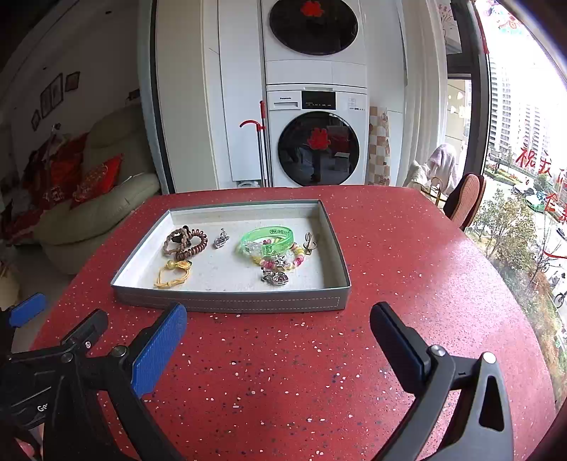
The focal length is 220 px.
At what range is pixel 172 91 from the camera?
0.79 metres

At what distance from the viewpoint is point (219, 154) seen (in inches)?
44.46

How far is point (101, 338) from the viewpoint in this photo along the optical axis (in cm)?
19.0

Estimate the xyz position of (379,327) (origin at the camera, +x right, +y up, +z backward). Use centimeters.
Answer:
(5.0, -4.2, -9.4)

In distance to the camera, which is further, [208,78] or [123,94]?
[123,94]

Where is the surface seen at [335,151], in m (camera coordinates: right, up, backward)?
(0.351, 0.549, -1.213)

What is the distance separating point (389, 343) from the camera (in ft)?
0.27

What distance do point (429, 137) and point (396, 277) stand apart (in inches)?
41.63

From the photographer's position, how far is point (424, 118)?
0.83 metres

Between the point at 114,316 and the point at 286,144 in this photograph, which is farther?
the point at 286,144

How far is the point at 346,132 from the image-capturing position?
1142 millimetres

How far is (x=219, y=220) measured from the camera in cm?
40.2

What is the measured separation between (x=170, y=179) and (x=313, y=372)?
120.8cm

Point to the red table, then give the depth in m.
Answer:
(407, 269), 0.269 m

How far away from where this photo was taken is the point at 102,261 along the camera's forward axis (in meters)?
0.32

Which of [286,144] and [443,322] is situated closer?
[443,322]

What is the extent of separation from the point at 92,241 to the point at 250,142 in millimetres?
1096

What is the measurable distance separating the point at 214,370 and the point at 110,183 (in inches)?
56.51
